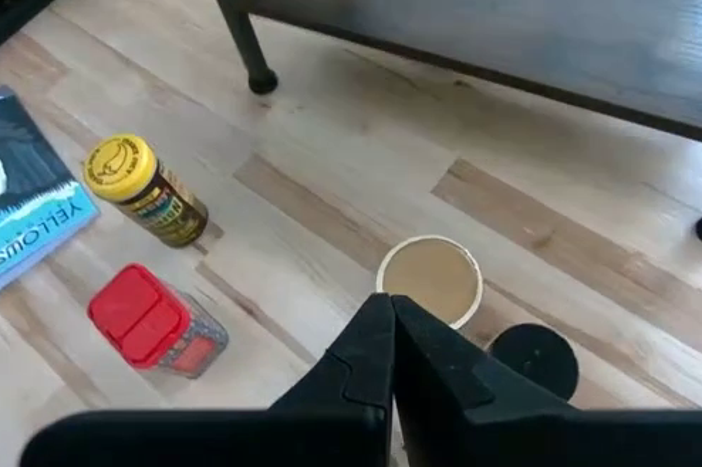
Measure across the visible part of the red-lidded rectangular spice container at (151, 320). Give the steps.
Actual size ≈ 9.6 cm
Edges: (111, 280), (202, 372)
Apparent size = √((202 − 111)² + (372 − 280)²) = 129 px
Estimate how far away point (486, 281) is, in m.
0.365
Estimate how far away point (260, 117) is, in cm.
45.1
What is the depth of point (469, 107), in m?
0.429
